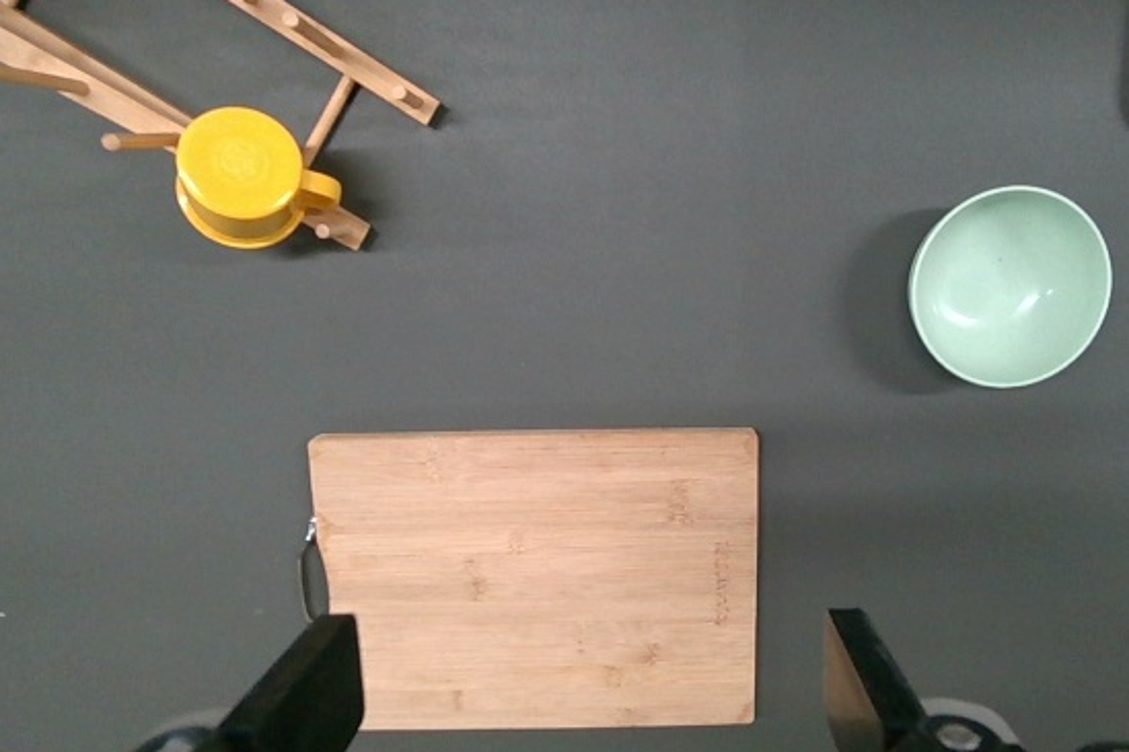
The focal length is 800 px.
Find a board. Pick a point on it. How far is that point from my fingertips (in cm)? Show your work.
Where the fingertips would meet: pixel (595, 663), depth ≈ 16.4 cm
Board: pixel (531, 578), depth ≈ 60.5 cm
Ahead = object depth - fingertip depth = 60.5 - 16.4 = 44.1 cm
Right of the fingertips ≈ -7.6 cm
Down from the fingertips ≈ 10.2 cm
Distance = √(ahead² + right² + down²) = √(44.1² + (-7.6)² + 10.2²) = 45.9 cm
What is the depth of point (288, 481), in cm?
60.4
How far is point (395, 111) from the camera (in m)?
0.560
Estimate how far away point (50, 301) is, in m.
0.579
